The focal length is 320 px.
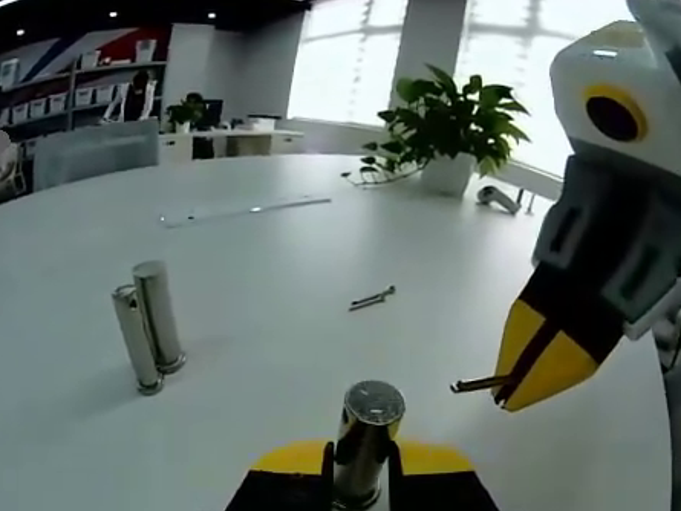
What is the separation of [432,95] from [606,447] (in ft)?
2.80

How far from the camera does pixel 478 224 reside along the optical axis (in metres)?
0.61

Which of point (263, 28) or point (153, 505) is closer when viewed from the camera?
point (153, 505)

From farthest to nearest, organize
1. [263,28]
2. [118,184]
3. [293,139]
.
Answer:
[263,28] > [293,139] > [118,184]

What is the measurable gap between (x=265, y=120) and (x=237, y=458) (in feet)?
13.00

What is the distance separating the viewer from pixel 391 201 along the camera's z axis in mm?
656

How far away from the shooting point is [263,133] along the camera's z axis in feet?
10.17

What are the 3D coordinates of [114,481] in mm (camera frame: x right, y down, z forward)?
(-109, 98, 94)

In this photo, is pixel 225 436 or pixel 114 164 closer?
pixel 225 436

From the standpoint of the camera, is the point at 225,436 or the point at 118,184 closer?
the point at 225,436

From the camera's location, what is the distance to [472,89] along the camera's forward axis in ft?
2.46

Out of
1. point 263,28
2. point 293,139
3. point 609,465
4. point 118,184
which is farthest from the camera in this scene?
point 263,28

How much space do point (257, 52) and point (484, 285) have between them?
5.48 m

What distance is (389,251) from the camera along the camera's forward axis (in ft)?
1.28

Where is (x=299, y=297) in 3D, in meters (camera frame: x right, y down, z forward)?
(-0.034, 0.035, 0.267)

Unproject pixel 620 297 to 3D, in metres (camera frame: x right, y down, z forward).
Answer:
(0.113, 0.012, 0.093)

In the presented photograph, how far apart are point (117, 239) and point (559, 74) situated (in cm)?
44.1

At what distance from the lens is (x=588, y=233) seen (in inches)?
4.57

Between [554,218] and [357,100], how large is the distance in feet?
11.69

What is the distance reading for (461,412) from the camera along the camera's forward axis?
16.8cm

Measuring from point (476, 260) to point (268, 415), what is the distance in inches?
13.73

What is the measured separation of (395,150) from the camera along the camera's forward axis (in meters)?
0.77

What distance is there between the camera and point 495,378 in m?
0.12
